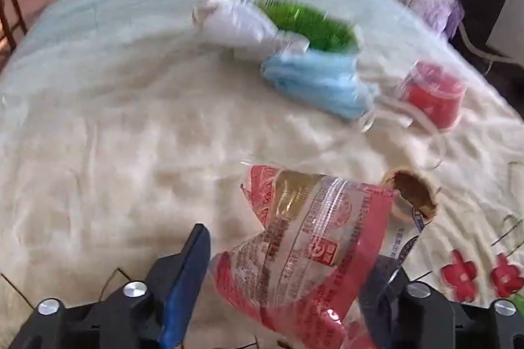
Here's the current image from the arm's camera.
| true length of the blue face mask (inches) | 2.8 |
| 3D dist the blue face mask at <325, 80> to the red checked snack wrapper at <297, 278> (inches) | 5.1 |
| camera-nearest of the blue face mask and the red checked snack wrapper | red checked snack wrapper |
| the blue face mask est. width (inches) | 1.4 |
